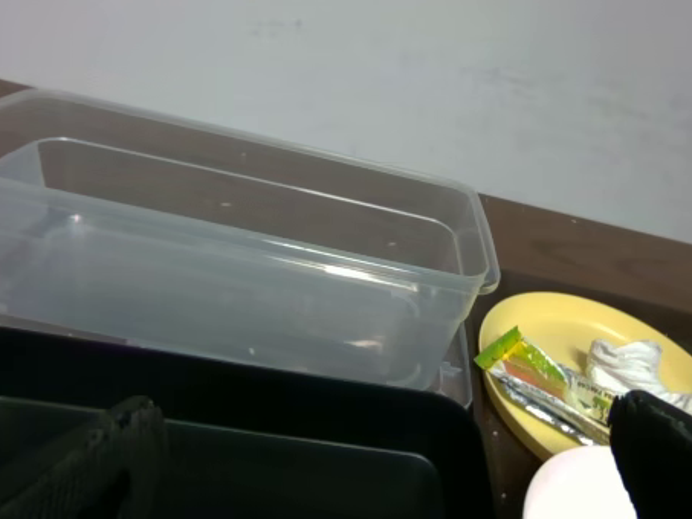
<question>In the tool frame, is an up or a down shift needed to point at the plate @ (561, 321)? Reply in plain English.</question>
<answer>It's down in the gripper's frame.</answer>
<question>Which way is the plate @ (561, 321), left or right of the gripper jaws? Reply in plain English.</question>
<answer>Right, no doubt.</answer>
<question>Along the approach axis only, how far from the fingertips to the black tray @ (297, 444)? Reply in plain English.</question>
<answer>I'd say 12.3cm.</answer>
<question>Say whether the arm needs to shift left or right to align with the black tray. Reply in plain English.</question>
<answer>Should be left.</answer>
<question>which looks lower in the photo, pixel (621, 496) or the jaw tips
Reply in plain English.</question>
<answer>In the photo, pixel (621, 496) appears lower than the jaw tips.</answer>
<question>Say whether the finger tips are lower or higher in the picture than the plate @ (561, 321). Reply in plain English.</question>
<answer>The finger tips are lower in the picture.</answer>
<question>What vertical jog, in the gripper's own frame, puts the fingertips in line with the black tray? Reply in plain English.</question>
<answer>A correction of 14.4cm down.</answer>
